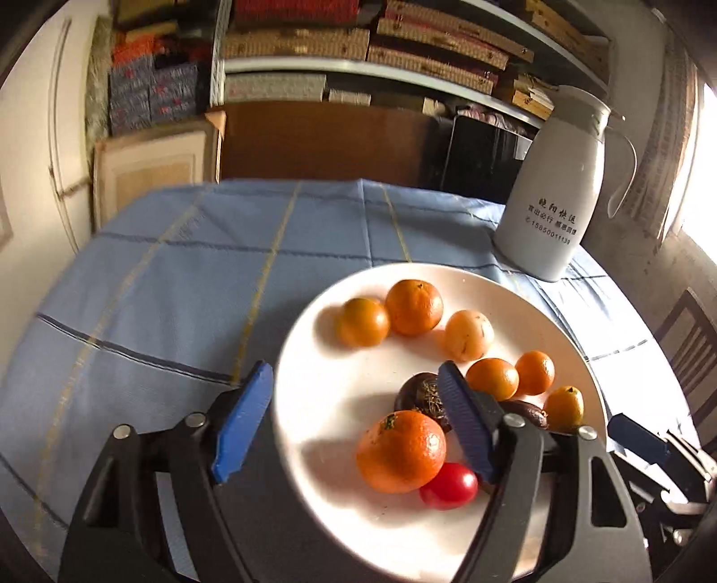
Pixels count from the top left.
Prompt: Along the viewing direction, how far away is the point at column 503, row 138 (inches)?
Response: 33.6 inches.

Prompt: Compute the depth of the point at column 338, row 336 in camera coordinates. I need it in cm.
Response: It's 19.3 centimetres away.

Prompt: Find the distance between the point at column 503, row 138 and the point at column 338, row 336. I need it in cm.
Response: My estimate is 111.2 centimetres.

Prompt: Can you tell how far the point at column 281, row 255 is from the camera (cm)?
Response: I'd estimate 29.2 centimetres.

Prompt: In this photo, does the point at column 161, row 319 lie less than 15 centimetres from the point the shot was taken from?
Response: No.

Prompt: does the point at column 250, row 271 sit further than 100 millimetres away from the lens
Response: Yes.

